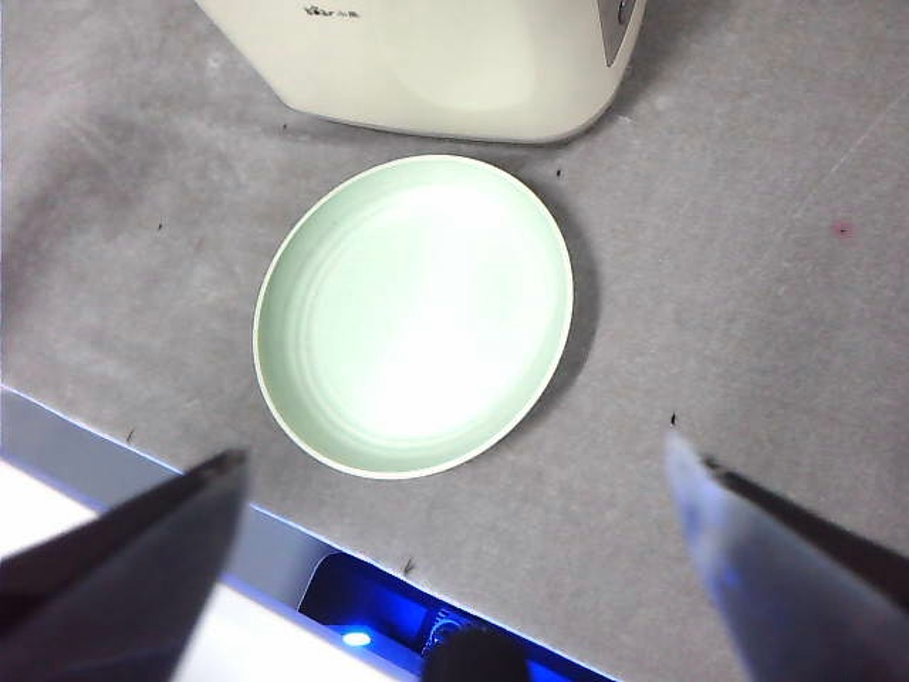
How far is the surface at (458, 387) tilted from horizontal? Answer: 1 deg.
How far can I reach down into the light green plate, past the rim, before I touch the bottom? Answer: 22 millimeters.
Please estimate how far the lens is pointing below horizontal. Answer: 65 deg.
